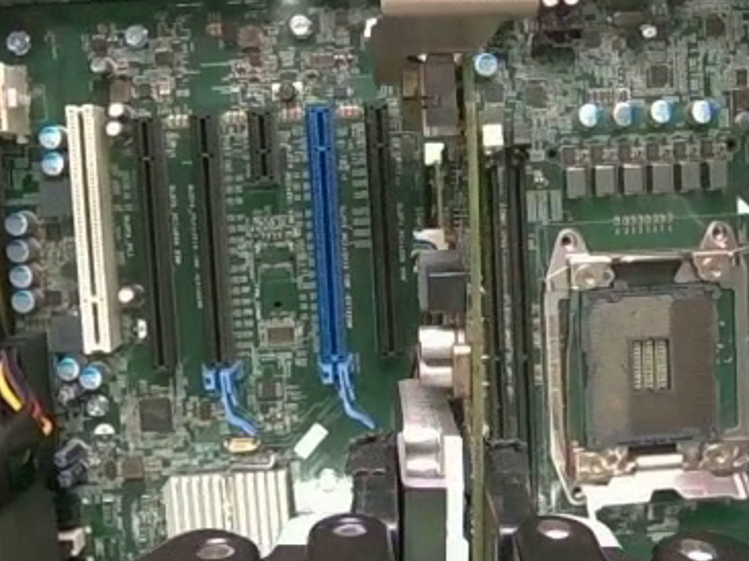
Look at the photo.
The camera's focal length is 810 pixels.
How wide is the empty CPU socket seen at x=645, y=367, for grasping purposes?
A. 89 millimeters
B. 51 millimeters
B.
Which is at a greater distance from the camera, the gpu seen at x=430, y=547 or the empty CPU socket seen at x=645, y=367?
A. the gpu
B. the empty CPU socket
B.
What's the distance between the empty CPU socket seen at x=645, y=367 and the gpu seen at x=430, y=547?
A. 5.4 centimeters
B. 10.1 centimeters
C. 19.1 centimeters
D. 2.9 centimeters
C.
